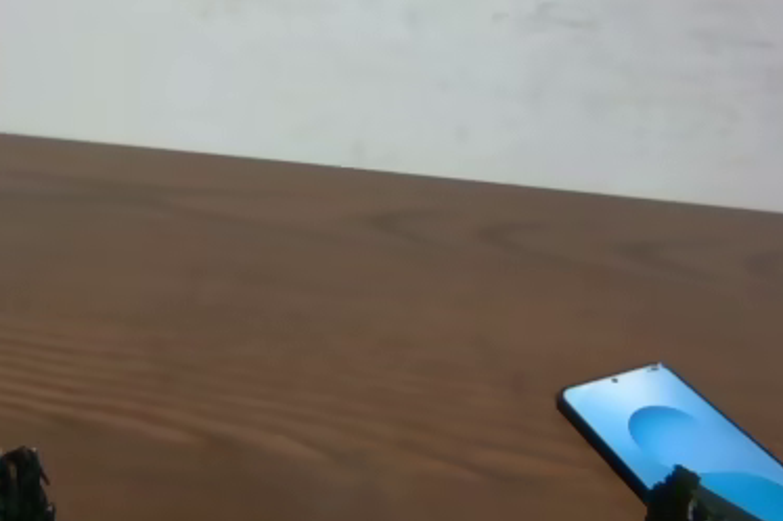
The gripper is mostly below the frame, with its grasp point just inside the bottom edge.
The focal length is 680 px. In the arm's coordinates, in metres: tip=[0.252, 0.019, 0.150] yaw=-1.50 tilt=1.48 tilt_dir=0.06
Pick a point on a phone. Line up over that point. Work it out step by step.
Phone: at (641, 415)
Where the gripper would land: below the image
Error right in the image ≈ 0.160 m
Error up in the image ≈ 0.193 m
Image right, in the arm's axes = (cos(yaw), sin(yaw)) = (cos(-1.50), sin(-1.50)) = (0.071, -0.997)
Image up, in the arm's axes = (-sin(yaw), cos(yaw)) = (0.997, 0.071)
Move = error right * image right + error up * image up = 0.160 * (0.071, -0.997) + 0.193 * (0.997, 0.071) = (0.204, -0.146) m
New position = tip + move = (0.252, 0.019) + (0.204, -0.146) = (0.456, -0.127) m
Distance to move = sqrt(0.204^2 + (-0.146)^2) = 0.251 m
Lined up before the move (within 0.02 m)? 0.251 >= 0.02, so no
